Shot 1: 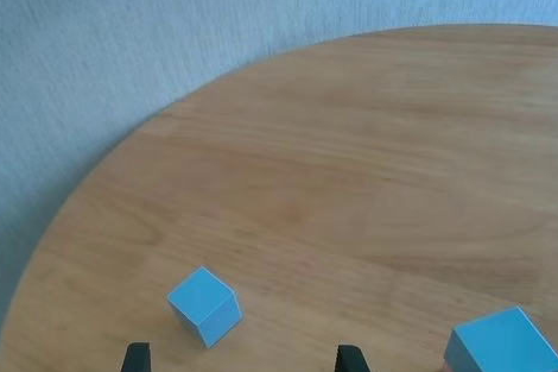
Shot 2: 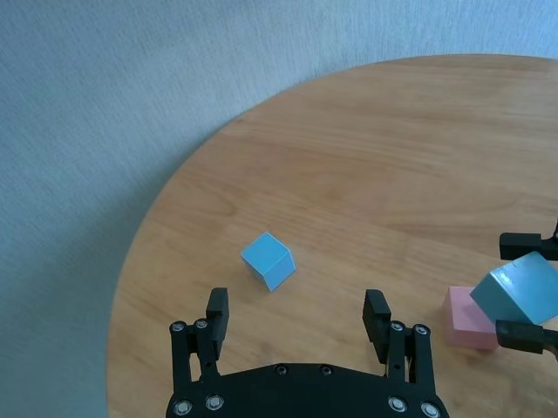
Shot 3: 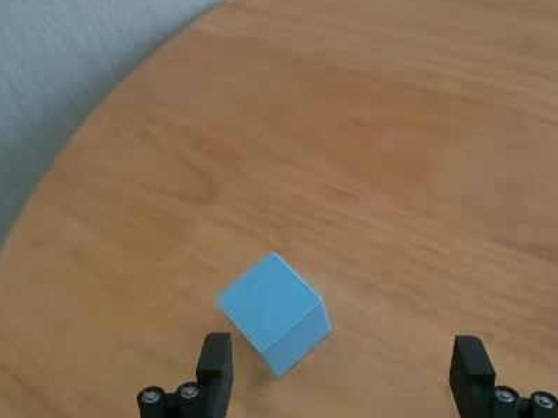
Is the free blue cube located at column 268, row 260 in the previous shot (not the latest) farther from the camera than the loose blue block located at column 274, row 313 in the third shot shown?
Yes.

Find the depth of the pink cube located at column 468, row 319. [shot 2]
0.21 meters.

